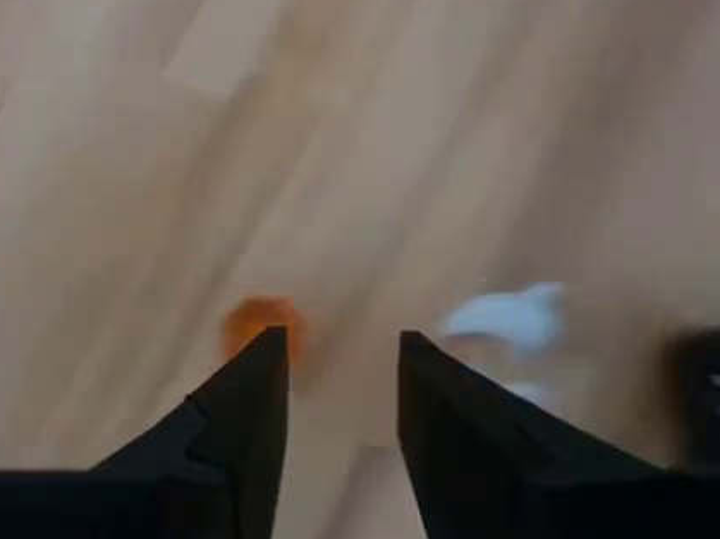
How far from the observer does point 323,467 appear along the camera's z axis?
16.4 centimetres

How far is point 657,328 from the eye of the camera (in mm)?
181

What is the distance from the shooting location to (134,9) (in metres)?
0.165

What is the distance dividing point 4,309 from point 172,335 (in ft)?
0.167

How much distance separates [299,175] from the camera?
169 millimetres

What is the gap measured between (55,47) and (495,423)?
16.7 centimetres

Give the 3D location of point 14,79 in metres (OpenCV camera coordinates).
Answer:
(-0.106, -0.058, 0.158)

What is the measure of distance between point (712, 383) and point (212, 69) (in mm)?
172

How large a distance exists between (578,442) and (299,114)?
130 mm

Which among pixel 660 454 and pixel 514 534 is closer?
pixel 514 534

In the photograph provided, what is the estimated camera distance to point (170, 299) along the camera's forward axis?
0.161 meters

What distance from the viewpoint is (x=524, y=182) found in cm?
17.8

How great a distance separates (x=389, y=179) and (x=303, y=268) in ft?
0.125

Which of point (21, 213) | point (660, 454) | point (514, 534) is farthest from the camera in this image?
point (660, 454)

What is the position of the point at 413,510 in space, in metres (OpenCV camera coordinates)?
(0.015, 0.071, 0.167)

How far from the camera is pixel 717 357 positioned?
168 millimetres

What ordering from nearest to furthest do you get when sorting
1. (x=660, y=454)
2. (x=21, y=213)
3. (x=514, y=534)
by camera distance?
1. (x=514, y=534)
2. (x=21, y=213)
3. (x=660, y=454)

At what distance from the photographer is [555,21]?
0.182 meters

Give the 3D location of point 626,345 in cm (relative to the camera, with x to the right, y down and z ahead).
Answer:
(8.0, 2.3, 17.9)

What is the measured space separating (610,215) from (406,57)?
80 millimetres

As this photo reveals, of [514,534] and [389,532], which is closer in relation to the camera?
[514,534]

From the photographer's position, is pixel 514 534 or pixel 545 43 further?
pixel 545 43

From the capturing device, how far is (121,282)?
0.159m
